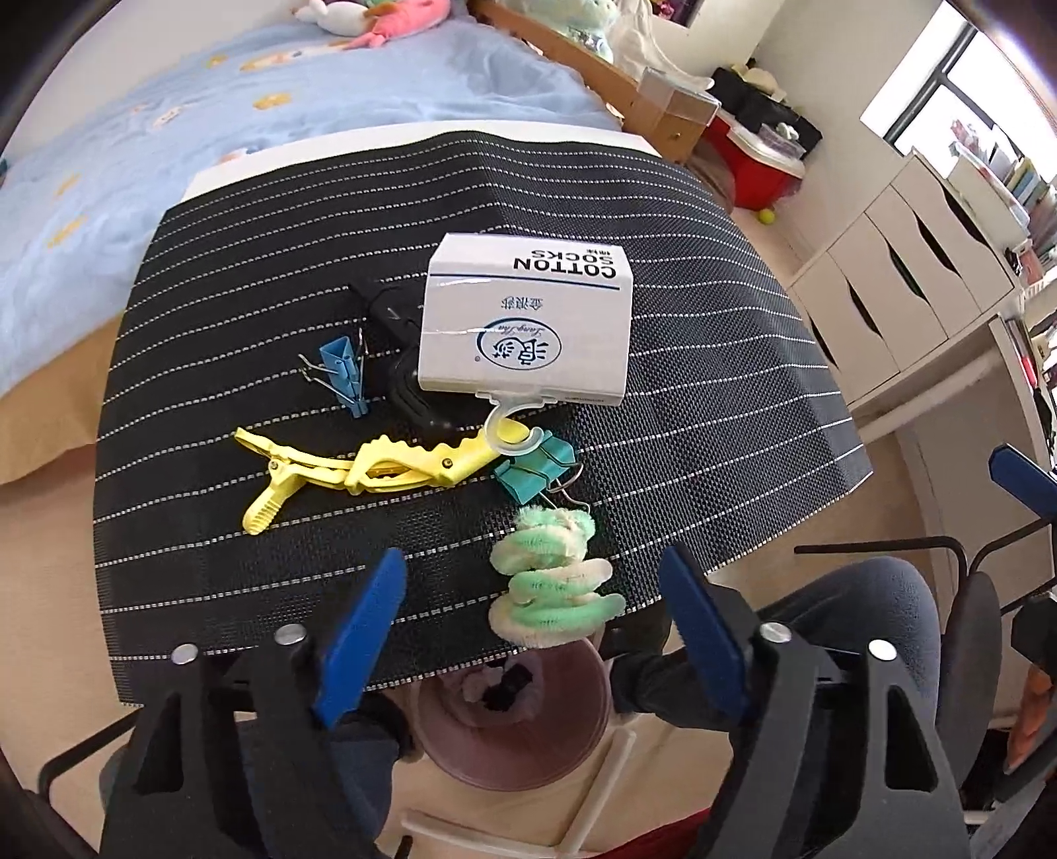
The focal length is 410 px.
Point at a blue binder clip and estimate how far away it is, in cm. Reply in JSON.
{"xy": [537, 472], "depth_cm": 13.8}
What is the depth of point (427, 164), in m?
0.201
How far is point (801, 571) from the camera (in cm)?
72.7
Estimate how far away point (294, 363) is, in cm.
14.1
